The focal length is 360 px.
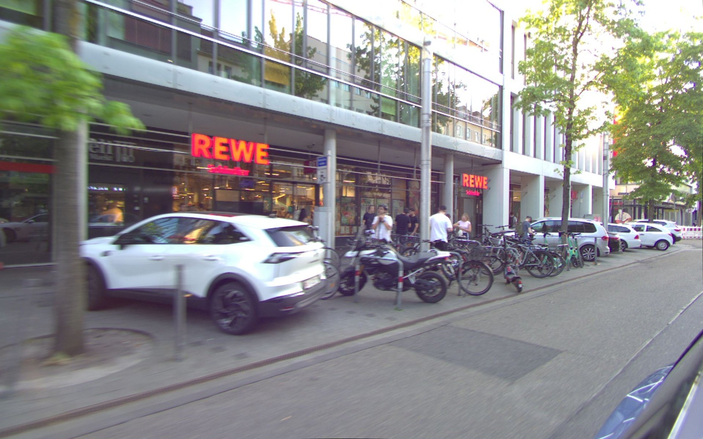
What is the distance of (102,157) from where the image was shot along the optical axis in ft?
33.0

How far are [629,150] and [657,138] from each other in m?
1.96

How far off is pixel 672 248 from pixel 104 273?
26376 mm

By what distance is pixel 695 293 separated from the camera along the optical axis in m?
7.56

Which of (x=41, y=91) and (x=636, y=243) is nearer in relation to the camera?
(x=41, y=91)

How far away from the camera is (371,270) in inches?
270

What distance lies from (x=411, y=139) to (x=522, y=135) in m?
8.38

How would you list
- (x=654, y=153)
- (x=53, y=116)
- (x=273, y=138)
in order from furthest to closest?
(x=654, y=153) → (x=273, y=138) → (x=53, y=116)

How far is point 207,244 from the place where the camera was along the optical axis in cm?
515

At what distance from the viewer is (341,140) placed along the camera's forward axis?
41.6 feet

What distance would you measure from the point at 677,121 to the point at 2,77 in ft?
90.6

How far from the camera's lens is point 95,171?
32.9 ft

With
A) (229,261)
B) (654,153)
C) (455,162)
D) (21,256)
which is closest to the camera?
(229,261)

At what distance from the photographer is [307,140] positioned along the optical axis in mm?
12703

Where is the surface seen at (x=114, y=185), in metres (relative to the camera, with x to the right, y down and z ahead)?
(-6.60, -0.81, 10.34)

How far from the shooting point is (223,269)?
4.95 metres

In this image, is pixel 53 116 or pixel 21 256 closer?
pixel 53 116

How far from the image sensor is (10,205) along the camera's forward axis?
28.3 meters

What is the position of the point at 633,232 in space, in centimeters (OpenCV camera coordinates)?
(1479, 83, 1877)

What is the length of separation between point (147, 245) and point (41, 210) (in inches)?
246

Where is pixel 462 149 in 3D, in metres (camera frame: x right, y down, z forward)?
(4.86, -2.65, 15.25)

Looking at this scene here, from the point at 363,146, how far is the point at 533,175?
1167 centimetres

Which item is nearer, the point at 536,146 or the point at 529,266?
the point at 529,266
